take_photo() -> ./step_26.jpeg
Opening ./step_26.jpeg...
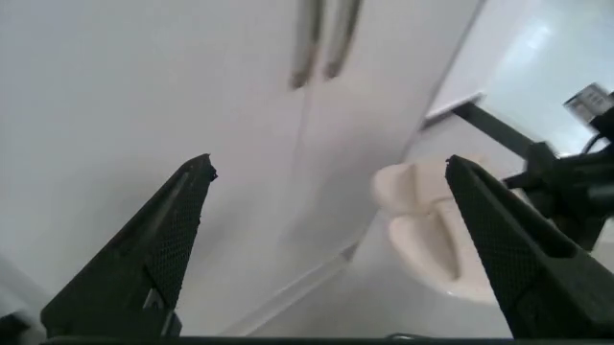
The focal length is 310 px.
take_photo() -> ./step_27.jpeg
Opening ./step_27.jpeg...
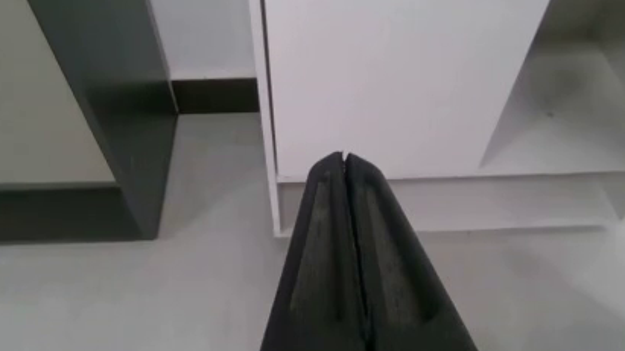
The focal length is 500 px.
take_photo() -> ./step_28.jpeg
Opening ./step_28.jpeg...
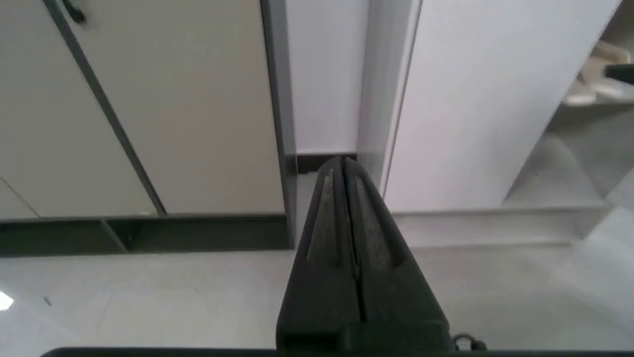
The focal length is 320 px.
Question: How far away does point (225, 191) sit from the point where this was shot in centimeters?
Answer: 60.2 centimeters

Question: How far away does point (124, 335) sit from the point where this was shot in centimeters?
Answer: 61.3 centimeters

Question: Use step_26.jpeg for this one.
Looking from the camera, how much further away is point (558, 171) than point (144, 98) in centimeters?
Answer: 10.3 centimeters

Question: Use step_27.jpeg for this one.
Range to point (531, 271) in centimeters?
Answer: 67.6 centimeters

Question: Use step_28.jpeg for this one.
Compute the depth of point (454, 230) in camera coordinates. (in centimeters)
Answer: 75.6 centimeters

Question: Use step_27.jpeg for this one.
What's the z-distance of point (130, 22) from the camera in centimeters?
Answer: 62.3 centimeters

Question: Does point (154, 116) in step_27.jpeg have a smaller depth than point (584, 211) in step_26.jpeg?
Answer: No

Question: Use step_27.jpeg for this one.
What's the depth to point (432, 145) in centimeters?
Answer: 56.3 centimeters

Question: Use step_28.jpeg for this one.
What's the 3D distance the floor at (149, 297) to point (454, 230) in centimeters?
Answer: 68.6 centimeters

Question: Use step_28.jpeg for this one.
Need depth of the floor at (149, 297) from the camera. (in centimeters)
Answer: 66.3 centimeters

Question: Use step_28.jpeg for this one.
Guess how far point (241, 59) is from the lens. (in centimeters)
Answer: 43.3 centimeters

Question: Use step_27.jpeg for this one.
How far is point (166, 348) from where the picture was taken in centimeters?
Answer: 60.1 centimeters

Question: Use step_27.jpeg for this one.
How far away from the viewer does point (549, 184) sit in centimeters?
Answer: 72.4 centimeters

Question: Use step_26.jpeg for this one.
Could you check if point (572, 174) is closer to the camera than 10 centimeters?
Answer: No

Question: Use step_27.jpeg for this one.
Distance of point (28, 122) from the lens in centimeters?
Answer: 50.9 centimeters

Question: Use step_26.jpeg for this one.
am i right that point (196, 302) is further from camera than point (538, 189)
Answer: Yes

